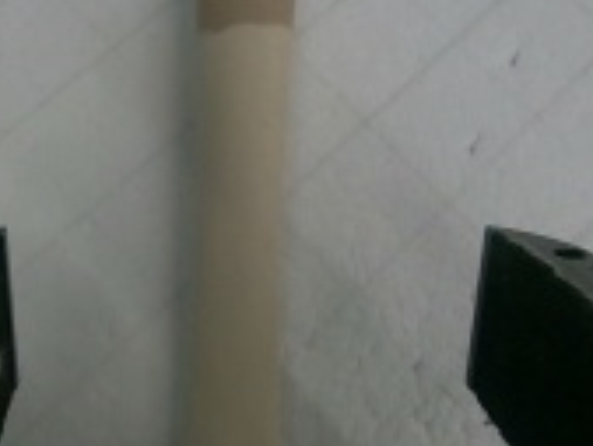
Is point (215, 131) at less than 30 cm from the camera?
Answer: Yep.
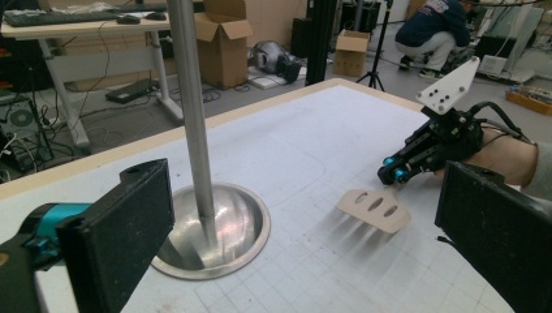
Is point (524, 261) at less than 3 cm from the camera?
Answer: Nope.
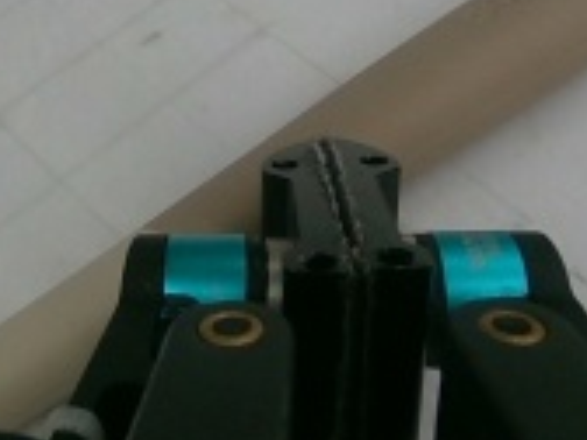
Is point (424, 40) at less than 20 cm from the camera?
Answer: Yep.
